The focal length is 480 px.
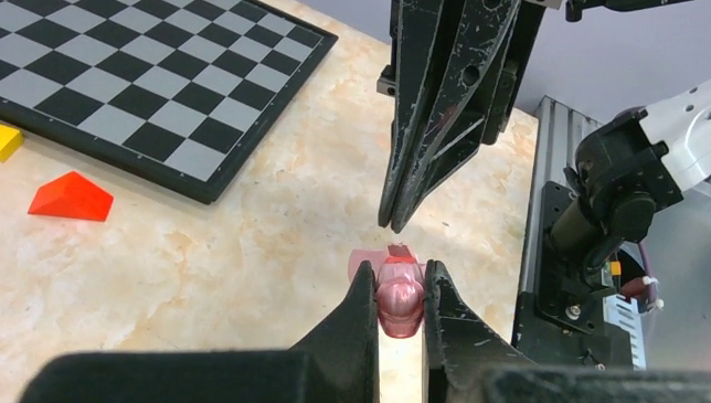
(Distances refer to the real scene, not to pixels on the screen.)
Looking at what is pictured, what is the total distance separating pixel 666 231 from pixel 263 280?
0.499 meters

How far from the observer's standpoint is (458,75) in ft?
0.693

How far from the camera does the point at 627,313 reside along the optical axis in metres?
0.447

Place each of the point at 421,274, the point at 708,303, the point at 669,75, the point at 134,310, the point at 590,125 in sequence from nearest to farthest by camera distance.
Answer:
the point at 421,274, the point at 134,310, the point at 708,303, the point at 669,75, the point at 590,125

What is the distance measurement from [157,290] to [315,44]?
1.159 feet

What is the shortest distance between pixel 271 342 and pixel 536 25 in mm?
262

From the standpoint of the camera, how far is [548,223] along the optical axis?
49.7cm

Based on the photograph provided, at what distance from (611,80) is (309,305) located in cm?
56.3

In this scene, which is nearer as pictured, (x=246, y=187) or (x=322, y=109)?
(x=246, y=187)

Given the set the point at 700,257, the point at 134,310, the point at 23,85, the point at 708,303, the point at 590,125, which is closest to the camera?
the point at 134,310

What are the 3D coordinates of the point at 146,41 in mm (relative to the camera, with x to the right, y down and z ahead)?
(-203, -156, 491)

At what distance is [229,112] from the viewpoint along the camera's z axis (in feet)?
1.499

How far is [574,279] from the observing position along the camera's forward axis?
1.467 ft

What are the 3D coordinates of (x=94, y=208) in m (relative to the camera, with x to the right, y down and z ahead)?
(-0.189, 0.005, 0.368)

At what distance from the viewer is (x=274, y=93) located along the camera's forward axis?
0.496 m

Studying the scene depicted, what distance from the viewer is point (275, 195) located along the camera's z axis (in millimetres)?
432

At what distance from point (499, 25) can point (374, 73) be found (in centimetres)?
42.6

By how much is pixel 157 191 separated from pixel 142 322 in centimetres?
11.6

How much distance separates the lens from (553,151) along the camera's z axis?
60.9cm

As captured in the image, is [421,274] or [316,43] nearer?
[421,274]

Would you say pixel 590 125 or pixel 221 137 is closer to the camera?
pixel 221 137

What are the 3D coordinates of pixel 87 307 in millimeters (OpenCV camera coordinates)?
(-172, 69, 325)

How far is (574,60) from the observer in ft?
2.170
